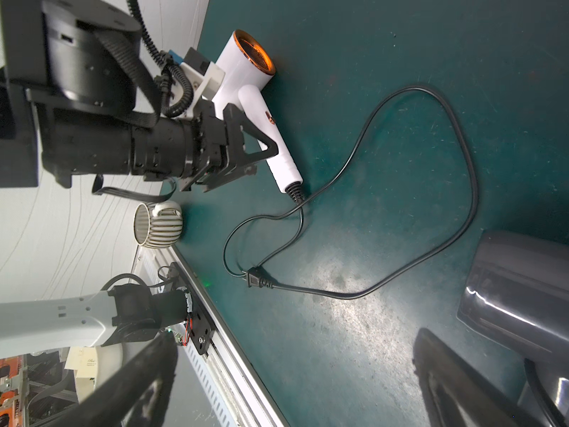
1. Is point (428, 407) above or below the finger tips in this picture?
below
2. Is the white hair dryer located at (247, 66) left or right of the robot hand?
left
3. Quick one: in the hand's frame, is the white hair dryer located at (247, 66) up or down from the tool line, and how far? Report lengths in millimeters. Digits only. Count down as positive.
-104
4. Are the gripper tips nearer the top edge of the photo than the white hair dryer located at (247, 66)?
no
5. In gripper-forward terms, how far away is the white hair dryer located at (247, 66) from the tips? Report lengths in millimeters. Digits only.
327
